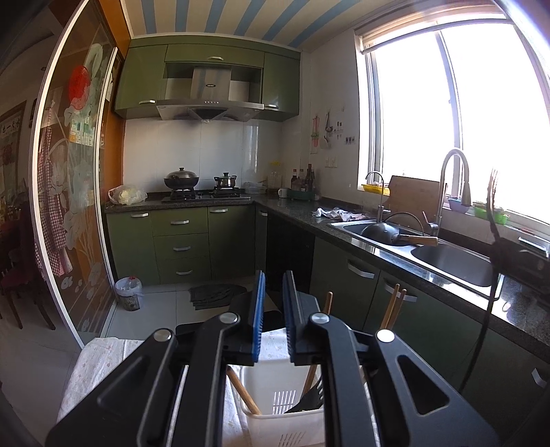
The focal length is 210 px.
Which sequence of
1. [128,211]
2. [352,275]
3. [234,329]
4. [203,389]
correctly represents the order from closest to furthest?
[203,389] < [234,329] < [352,275] < [128,211]

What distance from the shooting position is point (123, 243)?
1.409 m

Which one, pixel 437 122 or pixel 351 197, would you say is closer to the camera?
pixel 437 122

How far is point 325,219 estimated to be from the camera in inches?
43.75

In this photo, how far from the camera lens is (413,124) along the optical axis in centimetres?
102.8

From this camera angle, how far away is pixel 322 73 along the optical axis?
1.549 m

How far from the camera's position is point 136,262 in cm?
149.4

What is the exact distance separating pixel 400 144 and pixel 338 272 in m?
1.010

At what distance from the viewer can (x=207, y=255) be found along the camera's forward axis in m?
1.734

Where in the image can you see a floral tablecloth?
(100, 361)

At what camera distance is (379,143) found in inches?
52.24

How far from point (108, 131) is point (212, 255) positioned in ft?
4.843

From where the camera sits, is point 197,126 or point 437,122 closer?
point 437,122

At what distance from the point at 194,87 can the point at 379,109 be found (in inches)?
61.95

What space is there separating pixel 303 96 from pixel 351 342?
7.281ft

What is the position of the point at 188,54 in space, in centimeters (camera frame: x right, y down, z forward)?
(-75.7, -154.6, 132.6)

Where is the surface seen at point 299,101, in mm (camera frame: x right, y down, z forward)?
(267, -1254, 1859)

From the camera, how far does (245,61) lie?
153.8 cm
